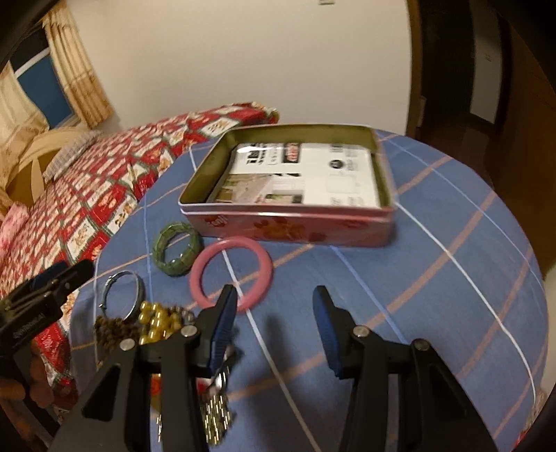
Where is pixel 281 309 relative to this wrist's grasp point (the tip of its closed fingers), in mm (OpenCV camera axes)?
(7, 20, 30)

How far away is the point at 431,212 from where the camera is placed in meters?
0.179

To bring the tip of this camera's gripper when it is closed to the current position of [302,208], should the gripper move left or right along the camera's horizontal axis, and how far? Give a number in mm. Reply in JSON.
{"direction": "right", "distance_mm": 22}

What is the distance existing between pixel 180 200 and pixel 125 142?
29.30 inches

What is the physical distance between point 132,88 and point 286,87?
1617 mm

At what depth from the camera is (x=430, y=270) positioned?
14.6cm

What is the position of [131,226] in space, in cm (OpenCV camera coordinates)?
(-19.6, -1.6, 25.3)

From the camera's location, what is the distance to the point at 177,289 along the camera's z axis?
18.8 cm

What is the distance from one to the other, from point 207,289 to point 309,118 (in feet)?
4.590

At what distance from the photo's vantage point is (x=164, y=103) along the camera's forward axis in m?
1.552

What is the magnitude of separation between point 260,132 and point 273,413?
0.304 m

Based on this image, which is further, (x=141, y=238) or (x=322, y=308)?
(x=141, y=238)

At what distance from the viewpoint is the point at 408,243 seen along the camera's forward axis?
16.7 cm

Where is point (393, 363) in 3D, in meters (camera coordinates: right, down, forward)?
(0.045, 0.046, 0.058)

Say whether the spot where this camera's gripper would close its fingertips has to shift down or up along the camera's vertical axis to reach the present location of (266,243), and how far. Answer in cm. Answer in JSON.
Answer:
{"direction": "up", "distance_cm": 3.1}

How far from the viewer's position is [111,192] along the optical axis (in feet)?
1.124

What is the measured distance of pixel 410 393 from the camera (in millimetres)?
46

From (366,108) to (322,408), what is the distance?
138.2 cm

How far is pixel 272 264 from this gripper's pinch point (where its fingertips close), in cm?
5.8

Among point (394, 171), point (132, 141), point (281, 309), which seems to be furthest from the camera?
point (132, 141)

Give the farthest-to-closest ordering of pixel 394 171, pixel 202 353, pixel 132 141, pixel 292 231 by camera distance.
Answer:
pixel 132 141, pixel 394 171, pixel 292 231, pixel 202 353

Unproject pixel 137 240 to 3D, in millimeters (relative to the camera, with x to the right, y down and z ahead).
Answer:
(-173, 4, 235)

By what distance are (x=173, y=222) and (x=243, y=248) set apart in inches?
4.20

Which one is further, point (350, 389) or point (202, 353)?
point (350, 389)

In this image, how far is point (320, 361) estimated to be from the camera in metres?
0.129

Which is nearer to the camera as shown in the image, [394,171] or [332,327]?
[332,327]

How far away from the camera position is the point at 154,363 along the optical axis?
60mm
